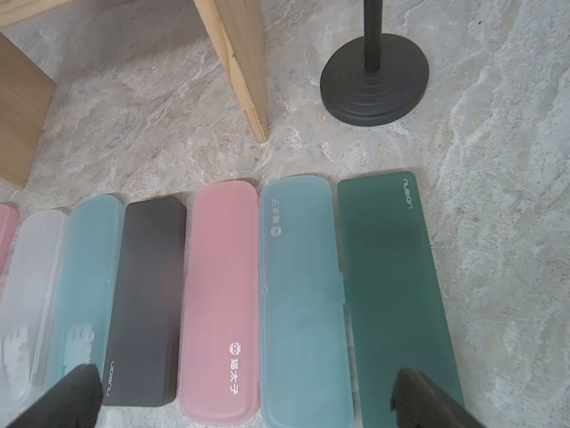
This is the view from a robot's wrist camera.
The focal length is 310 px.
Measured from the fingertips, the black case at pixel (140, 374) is 24.9 centimetres away.
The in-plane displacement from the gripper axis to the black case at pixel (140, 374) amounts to 10.3 centimetres left and 18.2 centimetres down.
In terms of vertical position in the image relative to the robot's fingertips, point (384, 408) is further down.
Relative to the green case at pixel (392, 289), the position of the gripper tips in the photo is lower.
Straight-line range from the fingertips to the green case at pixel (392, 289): 20.3 centimetres.
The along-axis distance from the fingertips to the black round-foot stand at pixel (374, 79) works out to 29.3 centimetres.
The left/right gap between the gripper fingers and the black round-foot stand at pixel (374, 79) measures 13.6 centimetres right.
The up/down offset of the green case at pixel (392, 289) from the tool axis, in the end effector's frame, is 8.7 centimetres down.
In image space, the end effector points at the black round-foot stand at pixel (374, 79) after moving up.
